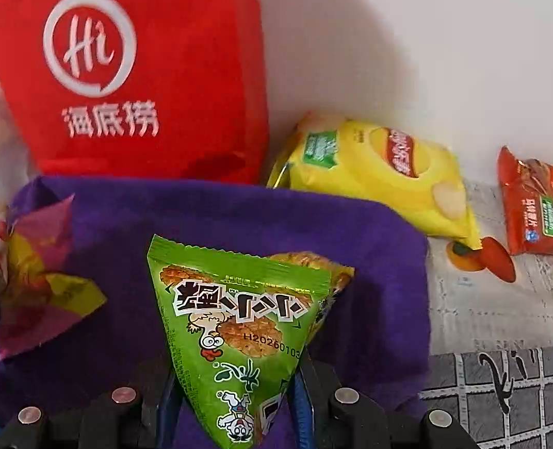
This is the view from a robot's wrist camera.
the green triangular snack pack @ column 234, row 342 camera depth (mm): 82
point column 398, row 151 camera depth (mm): 264
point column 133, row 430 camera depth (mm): 60
